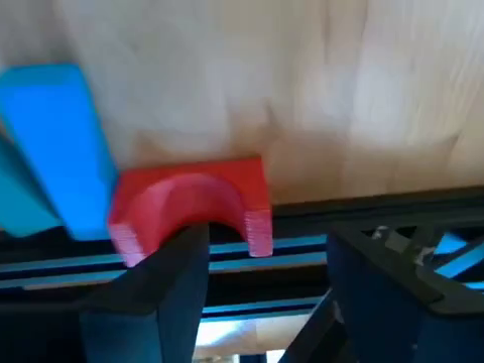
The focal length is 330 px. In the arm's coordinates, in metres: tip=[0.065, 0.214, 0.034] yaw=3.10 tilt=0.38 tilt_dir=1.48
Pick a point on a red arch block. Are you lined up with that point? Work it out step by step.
Red arch block: at (171, 197)
Going straight down, the gripper lands at: (268, 200)
Offset right in the image: about -0.039 m
Offset up in the image: about -0.009 m
Image right, in the arm's axes = (cos(yaw), sin(yaw)) = (cos(3.10), sin(3.10)) = (-0.999, 0.042)
Image up, in the arm's axes = (-sin(yaw), cos(yaw)) = (-0.042, -0.999)
Move = offset right * image right + offset up * image up = -0.039 * (-0.999, 0.042) + (-0.009) * (-0.042, -0.999) = (0.039, 0.007) m
Goal = tip + move = (0.065, 0.214) + (0.039, 0.007) = (0.104, 0.221) m
Length of the move = sqrt(0.039^2 + 0.007^2) = 0.040 m
Lined up (within 0.02 m)? 0.040 >= 0.02, so no
